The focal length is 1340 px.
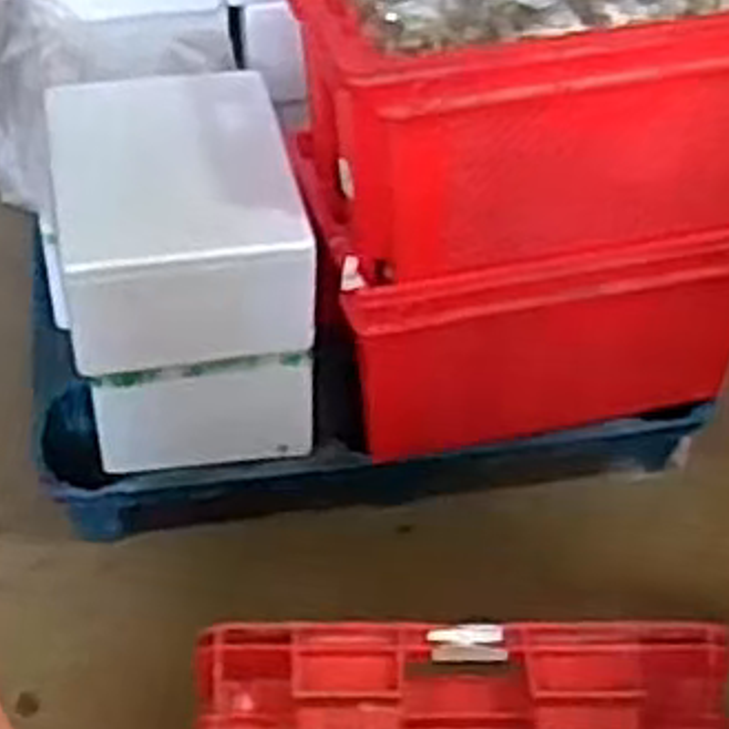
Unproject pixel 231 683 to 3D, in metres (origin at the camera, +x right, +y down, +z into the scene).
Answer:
(-0.100, 0.241, 0.996)

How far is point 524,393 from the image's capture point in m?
1.757

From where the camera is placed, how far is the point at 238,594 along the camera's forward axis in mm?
1809

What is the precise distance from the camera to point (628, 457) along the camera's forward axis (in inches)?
72.91

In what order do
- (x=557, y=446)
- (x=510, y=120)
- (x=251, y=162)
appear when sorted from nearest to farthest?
1. (x=510, y=120)
2. (x=251, y=162)
3. (x=557, y=446)

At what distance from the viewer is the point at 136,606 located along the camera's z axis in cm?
181.6

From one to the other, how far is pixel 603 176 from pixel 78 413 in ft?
2.384

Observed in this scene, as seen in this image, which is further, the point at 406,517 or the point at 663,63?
the point at 406,517

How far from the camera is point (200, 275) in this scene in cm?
155.0

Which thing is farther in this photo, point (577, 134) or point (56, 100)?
point (56, 100)

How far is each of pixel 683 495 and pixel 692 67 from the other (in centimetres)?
62.3

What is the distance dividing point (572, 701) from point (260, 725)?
231mm

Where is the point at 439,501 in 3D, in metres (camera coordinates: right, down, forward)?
(0.103, 0.187, 1.822)

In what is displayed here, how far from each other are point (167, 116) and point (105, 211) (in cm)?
18.8

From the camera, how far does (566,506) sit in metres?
1.874

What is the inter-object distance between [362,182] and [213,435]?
0.387 m

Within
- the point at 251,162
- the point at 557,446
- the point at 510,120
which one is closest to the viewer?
the point at 510,120

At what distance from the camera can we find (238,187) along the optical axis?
5.357 feet

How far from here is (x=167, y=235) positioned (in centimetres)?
157.6

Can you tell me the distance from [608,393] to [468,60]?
0.530 metres

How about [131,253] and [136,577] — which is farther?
[136,577]

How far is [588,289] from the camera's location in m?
1.658

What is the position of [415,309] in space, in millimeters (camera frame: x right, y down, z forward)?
(60, -65, 1604)
